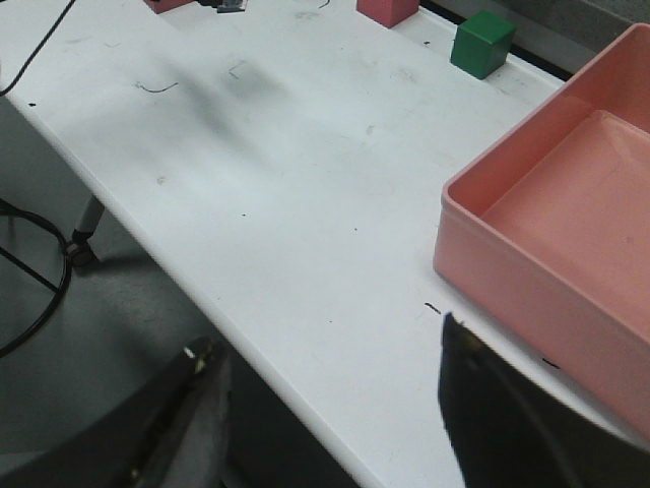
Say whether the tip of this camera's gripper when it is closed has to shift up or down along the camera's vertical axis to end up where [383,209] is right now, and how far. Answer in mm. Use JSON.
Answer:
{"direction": "up", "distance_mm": 53}

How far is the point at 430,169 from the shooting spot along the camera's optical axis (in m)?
0.513

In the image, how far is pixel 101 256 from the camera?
1286 millimetres

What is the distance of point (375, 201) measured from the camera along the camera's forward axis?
1.604 ft

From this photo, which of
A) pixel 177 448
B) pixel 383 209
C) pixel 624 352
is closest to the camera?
pixel 177 448

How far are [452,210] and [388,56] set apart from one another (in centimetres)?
32.5

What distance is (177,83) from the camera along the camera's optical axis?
583 millimetres

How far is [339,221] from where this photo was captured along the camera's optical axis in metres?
0.475

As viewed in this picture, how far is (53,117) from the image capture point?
0.548m

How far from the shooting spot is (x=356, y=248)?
45.7 centimetres

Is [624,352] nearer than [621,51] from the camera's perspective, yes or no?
Yes

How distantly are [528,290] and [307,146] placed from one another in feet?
0.891

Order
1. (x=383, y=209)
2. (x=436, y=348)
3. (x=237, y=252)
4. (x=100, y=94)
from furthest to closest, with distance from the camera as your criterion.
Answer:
(x=100, y=94) → (x=383, y=209) → (x=237, y=252) → (x=436, y=348)

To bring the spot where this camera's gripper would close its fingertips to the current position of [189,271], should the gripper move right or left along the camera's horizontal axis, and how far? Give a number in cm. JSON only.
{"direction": "left", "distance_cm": 11.9}

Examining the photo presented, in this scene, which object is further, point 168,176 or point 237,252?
point 168,176

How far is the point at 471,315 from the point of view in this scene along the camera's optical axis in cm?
42.0

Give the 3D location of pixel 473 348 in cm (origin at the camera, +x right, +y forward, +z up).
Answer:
(3.0, 10.0, -2.3)

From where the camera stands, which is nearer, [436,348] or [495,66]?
[436,348]

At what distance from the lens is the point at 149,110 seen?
0.557m

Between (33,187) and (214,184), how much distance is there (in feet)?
3.766

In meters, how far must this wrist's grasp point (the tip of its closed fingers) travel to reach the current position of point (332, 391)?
0.280

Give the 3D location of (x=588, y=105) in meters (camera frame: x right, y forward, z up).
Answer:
(0.272, 0.514, 0.129)

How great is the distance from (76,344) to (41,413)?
6.20 inches

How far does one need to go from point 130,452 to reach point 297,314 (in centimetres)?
35.1

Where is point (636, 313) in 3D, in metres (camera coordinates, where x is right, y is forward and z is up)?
(0.260, 0.417, -0.067)

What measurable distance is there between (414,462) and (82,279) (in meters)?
1.111

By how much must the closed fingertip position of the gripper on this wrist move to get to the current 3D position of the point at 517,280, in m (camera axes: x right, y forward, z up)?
(0.137, 0.242, -0.002)
